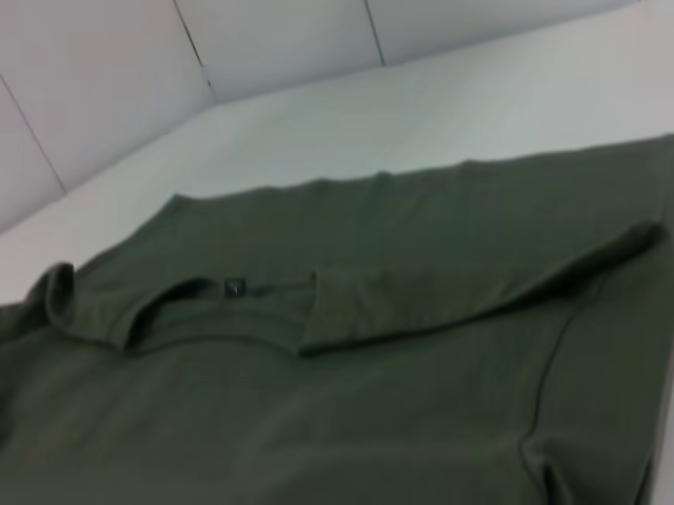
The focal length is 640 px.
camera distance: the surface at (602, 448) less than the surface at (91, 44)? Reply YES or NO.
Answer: YES
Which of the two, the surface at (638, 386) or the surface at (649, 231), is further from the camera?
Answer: the surface at (649, 231)
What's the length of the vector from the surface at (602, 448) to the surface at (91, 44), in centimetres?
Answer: 104.5 centimetres
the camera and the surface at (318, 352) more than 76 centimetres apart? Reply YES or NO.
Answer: NO
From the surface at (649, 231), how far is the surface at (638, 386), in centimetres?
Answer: 11.7 centimetres
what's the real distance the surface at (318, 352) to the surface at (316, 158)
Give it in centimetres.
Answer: 40.7 centimetres
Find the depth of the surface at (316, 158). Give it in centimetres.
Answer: 73.2 centimetres
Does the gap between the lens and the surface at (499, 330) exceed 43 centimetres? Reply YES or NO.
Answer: NO
